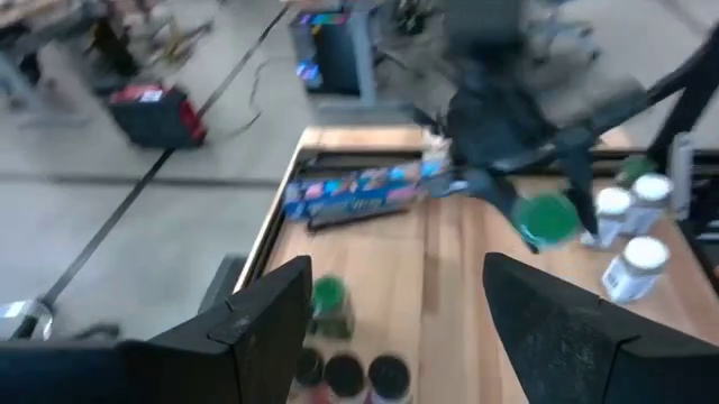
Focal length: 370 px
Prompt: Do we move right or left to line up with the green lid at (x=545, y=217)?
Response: Right

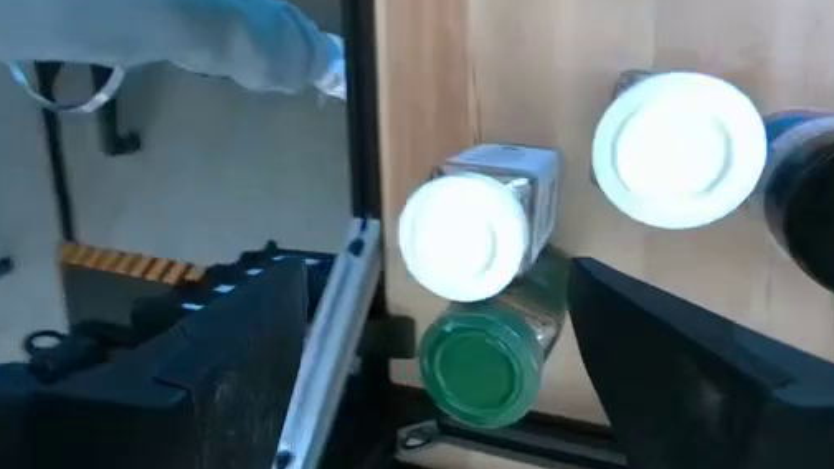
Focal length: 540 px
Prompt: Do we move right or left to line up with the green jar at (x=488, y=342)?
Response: Right

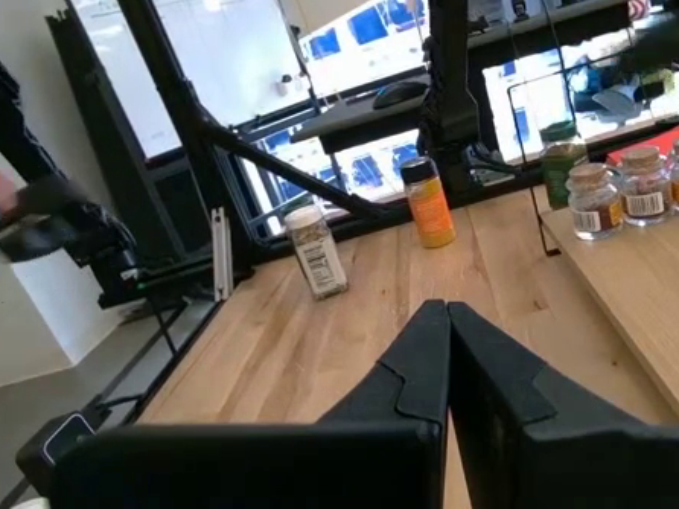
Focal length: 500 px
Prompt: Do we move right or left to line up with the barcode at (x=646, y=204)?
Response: Right

